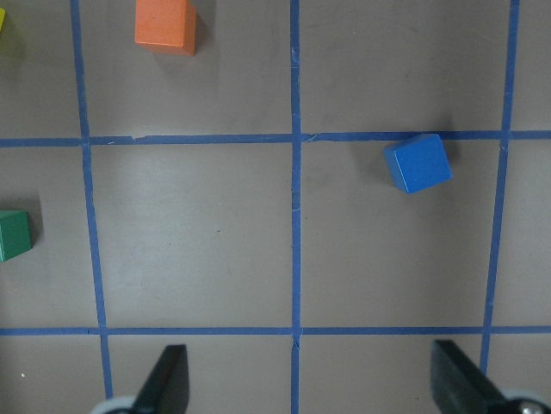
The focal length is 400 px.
Pretend the robot grabs the green cube at x=14, y=222 and brings it to the blue block at x=416, y=159. Does the gripper carry it left or right in the frame? Right
Is the green cube at x=14, y=222 located up or down from the blue block at x=416, y=159, as seen in the picture? Down
